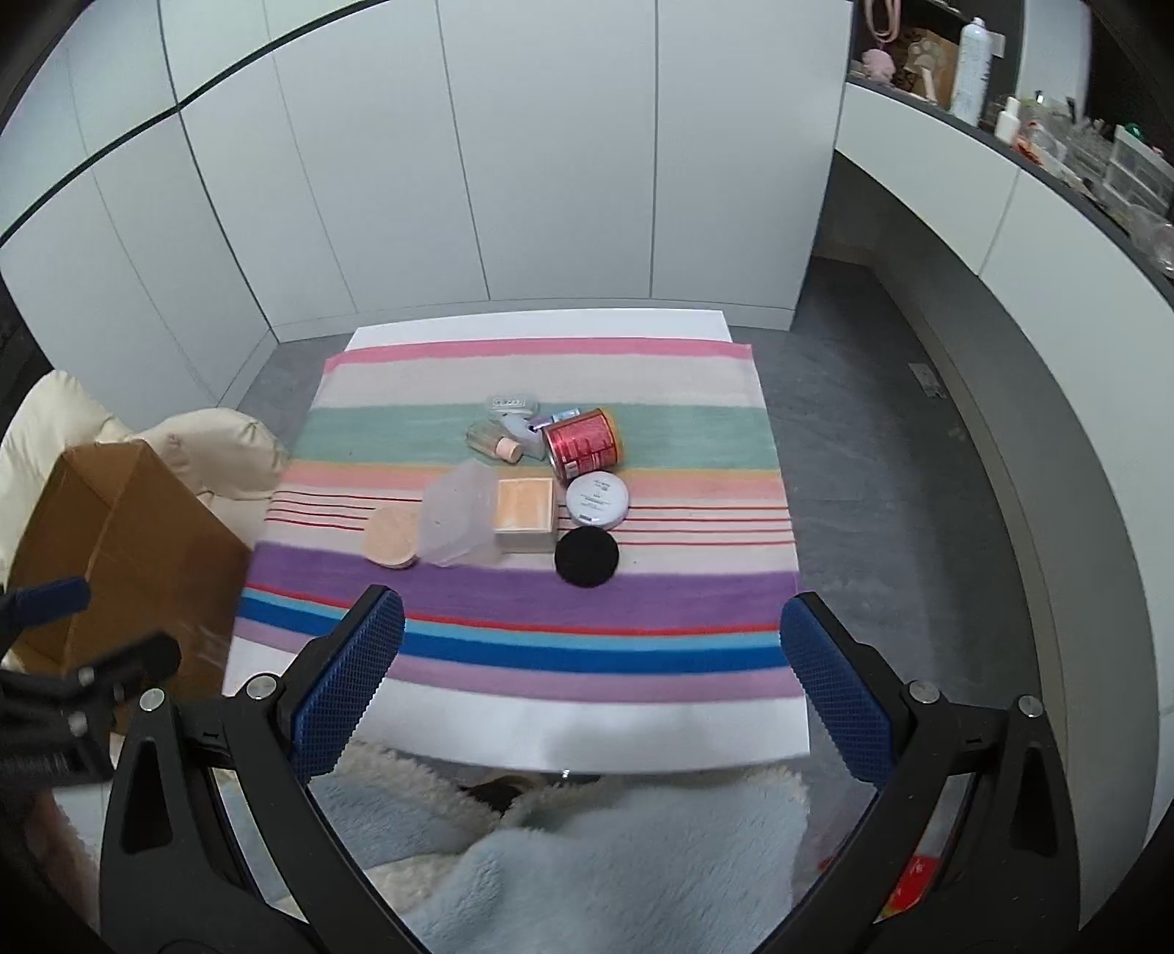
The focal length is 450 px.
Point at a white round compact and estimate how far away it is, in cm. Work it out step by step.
Position in the image: (597, 499)
Endpoints: (593, 526), (601, 471)
Span in the image = √((601 - 593)² + (526 - 471)²) = 56 px
True span ≈ 5.2 cm
Distance from the camera = focal length × true span / span in the image = 450 × 5.2 / 56 = 41.8 cm
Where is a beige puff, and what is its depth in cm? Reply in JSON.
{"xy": [392, 544], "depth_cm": 39.4}
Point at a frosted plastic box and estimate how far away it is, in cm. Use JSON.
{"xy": [458, 525], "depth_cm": 36.2}
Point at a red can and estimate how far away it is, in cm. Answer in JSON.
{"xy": [583, 443], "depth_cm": 40.1}
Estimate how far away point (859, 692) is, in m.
0.066
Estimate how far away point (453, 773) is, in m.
0.597
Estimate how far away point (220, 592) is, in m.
0.361
